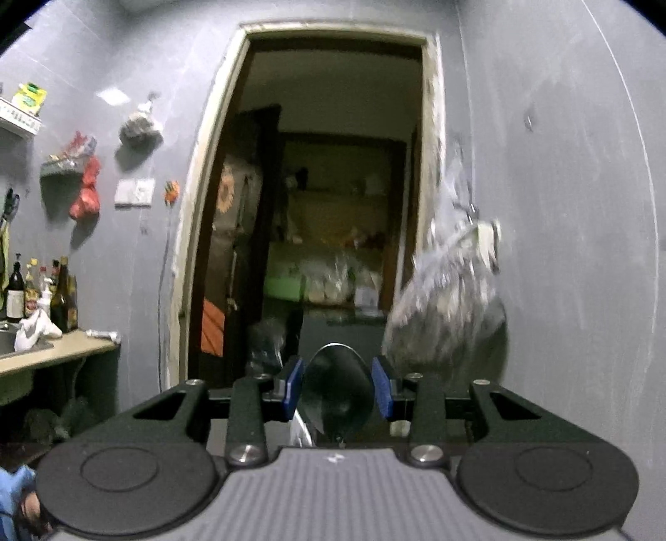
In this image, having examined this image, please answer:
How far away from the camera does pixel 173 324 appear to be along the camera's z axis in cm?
85.6

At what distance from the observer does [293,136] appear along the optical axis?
2.038 metres

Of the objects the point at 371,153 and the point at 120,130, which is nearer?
the point at 120,130

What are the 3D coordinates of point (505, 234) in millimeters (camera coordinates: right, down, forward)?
(369, -123, 601)

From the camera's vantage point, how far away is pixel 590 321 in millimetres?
316

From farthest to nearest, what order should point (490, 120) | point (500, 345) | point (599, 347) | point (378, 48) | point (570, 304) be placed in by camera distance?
point (378, 48), point (490, 120), point (500, 345), point (570, 304), point (599, 347)

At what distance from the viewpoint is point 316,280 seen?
2082mm

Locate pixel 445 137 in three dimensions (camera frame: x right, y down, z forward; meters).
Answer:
(0.322, -0.459, 0.807)

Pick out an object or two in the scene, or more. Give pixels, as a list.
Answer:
- spoon (337, 399)

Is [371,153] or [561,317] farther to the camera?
[371,153]

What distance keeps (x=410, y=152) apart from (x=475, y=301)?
1.736 m

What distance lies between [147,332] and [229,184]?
1094 mm

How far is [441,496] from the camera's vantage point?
0.042 metres

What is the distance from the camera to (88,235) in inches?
33.24

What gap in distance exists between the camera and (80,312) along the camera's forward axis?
0.849 meters

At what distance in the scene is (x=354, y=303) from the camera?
2061 mm

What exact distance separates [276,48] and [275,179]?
102.4cm

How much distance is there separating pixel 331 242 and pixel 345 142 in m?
0.745
